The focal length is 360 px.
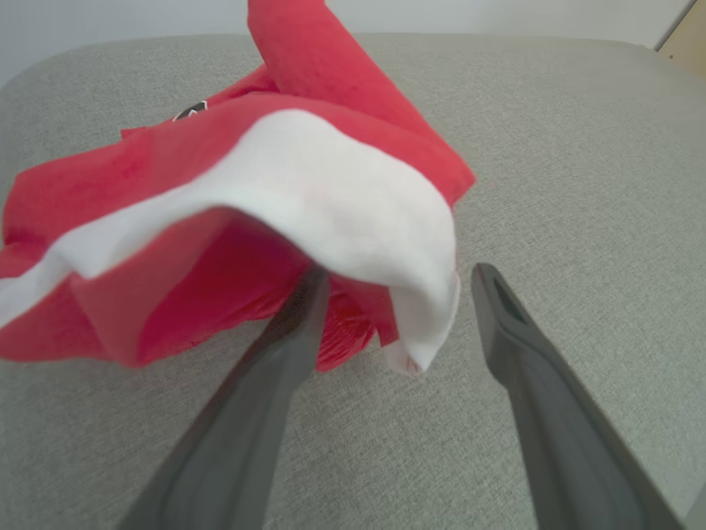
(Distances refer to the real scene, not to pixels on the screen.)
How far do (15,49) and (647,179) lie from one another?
75.9 centimetres

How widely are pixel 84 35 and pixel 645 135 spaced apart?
2.295 feet

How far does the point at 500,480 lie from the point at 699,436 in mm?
137

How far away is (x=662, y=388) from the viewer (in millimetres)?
204

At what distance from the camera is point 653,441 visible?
185 mm

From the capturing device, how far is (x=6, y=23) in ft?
1.45

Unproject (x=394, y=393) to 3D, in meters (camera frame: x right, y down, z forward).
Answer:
(0.021, 0.062, 0.176)

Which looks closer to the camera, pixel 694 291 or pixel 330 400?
pixel 330 400

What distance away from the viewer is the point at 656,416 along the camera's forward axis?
19.4 centimetres

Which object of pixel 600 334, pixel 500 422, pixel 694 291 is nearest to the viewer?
pixel 500 422

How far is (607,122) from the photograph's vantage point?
0.36m

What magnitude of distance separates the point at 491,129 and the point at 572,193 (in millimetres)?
87

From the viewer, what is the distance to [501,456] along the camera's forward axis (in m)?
0.17

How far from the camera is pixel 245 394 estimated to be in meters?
0.07

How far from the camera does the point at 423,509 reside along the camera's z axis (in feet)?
0.50

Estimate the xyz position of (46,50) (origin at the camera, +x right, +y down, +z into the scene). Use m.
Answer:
(-0.403, -0.282, 0.487)

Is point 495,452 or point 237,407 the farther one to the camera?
point 495,452

